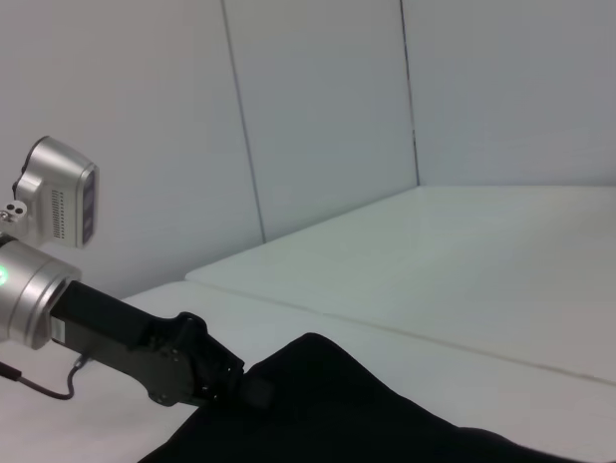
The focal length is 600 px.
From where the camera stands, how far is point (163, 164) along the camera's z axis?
0.899 m

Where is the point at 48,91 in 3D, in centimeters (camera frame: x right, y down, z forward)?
(-33.8, -18.2, 79.8)

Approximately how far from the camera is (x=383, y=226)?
0.981 m

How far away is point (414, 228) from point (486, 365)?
475mm

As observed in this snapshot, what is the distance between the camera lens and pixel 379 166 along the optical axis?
45.79 inches

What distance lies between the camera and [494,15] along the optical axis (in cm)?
101.8

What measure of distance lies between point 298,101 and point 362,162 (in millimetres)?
182

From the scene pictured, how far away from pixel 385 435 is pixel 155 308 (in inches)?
17.95

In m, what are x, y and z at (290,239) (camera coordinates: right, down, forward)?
(-0.029, 0.014, 0.994)

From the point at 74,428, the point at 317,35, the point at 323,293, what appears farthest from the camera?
the point at 317,35

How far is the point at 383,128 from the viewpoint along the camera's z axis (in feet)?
3.794

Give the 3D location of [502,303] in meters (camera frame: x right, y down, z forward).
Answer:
(0.191, 0.071, 0.593)

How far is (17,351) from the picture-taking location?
697 millimetres

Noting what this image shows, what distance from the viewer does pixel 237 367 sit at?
414 millimetres

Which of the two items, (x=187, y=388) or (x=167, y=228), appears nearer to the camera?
(x=187, y=388)

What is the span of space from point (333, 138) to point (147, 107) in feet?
1.142

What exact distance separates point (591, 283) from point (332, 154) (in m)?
0.572

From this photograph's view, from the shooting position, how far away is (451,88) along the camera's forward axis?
44.06 inches

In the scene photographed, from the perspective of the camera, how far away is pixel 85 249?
846mm

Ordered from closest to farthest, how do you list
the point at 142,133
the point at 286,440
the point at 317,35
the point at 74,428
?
the point at 286,440 < the point at 74,428 < the point at 142,133 < the point at 317,35

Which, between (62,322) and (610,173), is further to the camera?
(610,173)

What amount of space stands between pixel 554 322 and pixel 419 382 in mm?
150

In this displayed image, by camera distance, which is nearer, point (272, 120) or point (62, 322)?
point (62, 322)
